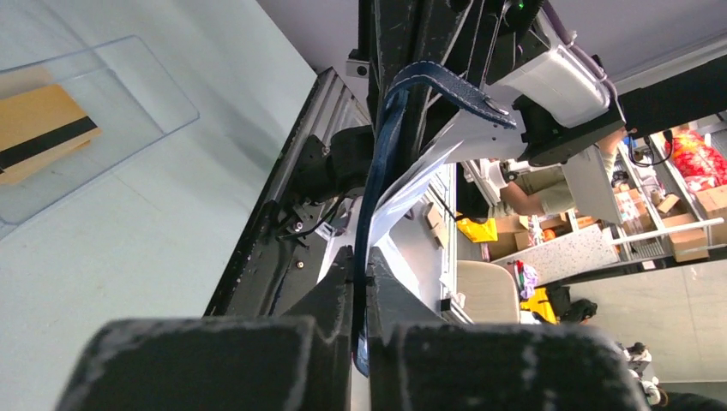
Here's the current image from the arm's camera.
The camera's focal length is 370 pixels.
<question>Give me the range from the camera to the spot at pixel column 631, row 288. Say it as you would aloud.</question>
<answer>three hundred eighty-six centimetres</answer>
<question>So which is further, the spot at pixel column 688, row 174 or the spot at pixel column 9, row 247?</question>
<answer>the spot at pixel column 688, row 174</answer>
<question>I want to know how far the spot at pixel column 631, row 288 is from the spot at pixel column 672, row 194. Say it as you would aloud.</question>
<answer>one hundred four centimetres</answer>
